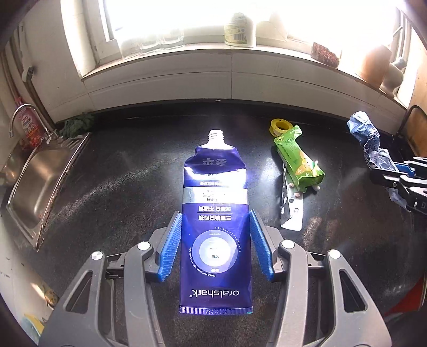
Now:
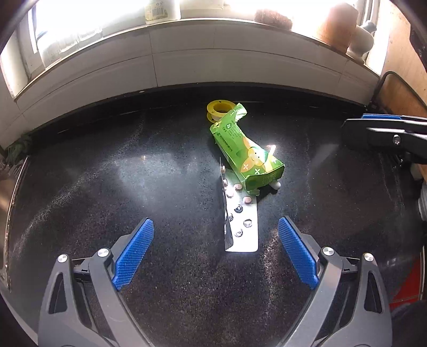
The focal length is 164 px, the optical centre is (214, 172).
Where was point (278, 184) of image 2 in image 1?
[318, 187]
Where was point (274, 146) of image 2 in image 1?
[317, 161]
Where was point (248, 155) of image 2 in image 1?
[302, 163]
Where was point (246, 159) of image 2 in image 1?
[300, 166]
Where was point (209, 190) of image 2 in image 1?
[269, 186]
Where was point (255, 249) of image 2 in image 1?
[299, 229]
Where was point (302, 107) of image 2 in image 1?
[340, 133]
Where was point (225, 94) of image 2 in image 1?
[283, 114]
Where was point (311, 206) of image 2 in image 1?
[339, 208]
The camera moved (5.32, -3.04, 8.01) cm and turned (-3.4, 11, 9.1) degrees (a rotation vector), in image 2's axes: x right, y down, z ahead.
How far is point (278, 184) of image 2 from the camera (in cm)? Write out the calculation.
In image 1: (318, 187)
Lens distortion: too large to triangulate
Depth: about 20.7 cm
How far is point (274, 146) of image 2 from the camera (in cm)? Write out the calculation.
In image 1: (317, 161)
Lens distortion: too large to triangulate
Depth: about 26.1 cm
